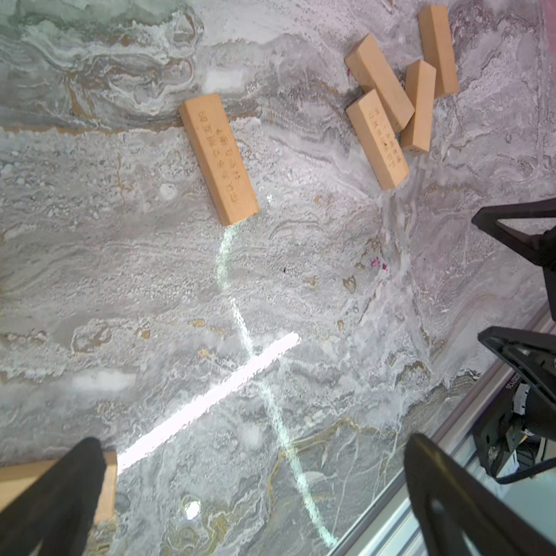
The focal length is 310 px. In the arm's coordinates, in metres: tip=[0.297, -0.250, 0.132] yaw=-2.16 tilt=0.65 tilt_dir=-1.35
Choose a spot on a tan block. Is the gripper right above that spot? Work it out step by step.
Tan block: pixel (376, 137)
Spot straight below the gripper: (168, 355)
Error right in the picture: about 0.170 m
Error up in the picture: about 0.154 m
Picture right, in the arm's axes = (cos(yaw), sin(yaw)) = (cos(-2.16), sin(-2.16)) = (-0.556, -0.831)
Picture up, in the arm's axes = (-sin(yaw), cos(yaw)) = (0.831, -0.556)
Move = error right * picture right + error up * picture up = 0.170 * (-0.556, -0.831) + 0.154 * (0.831, -0.556) = (0.033, -0.227) m
Goal = tip + move = (0.297, -0.250) + (0.033, -0.227) = (0.330, -0.477) m
Distance to move = sqrt(0.033^2 + (-0.227)^2) = 0.229 m
Lined up (within 0.02 m)? 0.229 >= 0.02, so no
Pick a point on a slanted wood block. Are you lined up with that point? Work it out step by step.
Slanted wood block: pixel (420, 70)
Spot straight below the gripper: (168, 355)
Error right in the picture: about 0.225 m
Error up in the picture: about 0.221 m
Picture right, in the arm's axes = (cos(yaw), sin(yaw)) = (cos(-2.16), sin(-2.16)) = (-0.556, -0.831)
Picture up, in the arm's axes = (-sin(yaw), cos(yaw)) = (0.831, -0.556)
Move = error right * picture right + error up * picture up = 0.225 * (-0.556, -0.831) + 0.221 * (0.831, -0.556) = (0.059, -0.310) m
Goal = tip + move = (0.297, -0.250) + (0.059, -0.310) = (0.356, -0.560) m
Distance to move = sqrt(0.059^2 + (-0.310)^2) = 0.316 m
Lined up (within 0.02 m)? 0.316 >= 0.02, so no
